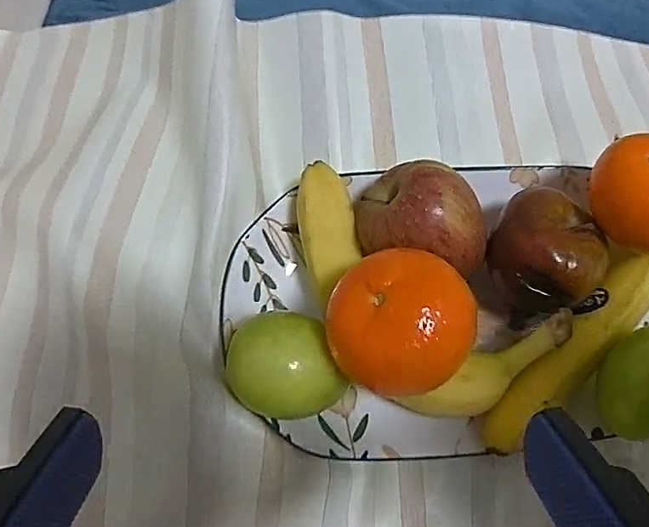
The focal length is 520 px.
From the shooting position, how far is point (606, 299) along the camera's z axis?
24.1cm

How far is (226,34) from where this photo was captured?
0.938 feet

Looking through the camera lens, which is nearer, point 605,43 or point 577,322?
point 577,322

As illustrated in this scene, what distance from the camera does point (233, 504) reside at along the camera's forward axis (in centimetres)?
23.4

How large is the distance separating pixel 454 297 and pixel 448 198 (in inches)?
2.05

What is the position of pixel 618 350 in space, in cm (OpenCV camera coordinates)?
(14.1, 4.2, 22.0)

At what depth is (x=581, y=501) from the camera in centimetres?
8.1

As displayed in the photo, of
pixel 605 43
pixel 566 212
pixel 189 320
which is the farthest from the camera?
pixel 605 43

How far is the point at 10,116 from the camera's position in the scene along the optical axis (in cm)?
31.3

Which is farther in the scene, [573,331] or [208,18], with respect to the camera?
[208,18]

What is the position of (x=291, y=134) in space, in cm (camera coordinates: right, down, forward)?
(-2.0, -7.7, 30.8)

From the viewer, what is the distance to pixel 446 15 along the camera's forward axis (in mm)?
320

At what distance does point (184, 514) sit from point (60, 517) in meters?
0.163

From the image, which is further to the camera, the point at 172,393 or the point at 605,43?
the point at 605,43

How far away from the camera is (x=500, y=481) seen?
24.8 cm

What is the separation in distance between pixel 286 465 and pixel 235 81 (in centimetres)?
21.5

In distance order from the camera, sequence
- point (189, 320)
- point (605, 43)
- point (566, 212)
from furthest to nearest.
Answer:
point (605, 43), point (189, 320), point (566, 212)

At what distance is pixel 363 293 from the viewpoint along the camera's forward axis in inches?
8.28

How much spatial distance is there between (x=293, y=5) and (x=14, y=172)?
0.713 ft

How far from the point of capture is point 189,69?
0.289m

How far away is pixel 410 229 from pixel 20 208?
0.223 meters

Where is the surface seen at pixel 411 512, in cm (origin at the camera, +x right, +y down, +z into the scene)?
(4.6, 12.9, 24.7)
